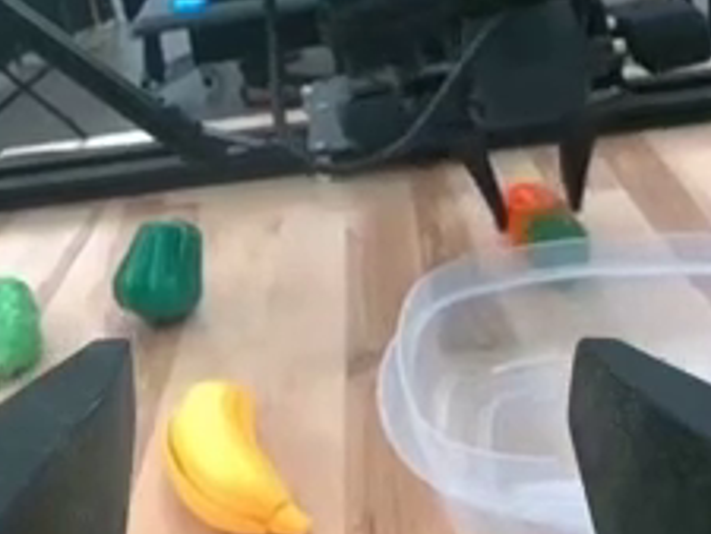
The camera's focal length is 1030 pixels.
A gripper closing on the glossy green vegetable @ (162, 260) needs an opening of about 4.4 cm.
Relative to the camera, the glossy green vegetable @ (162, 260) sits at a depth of 55.1 cm.
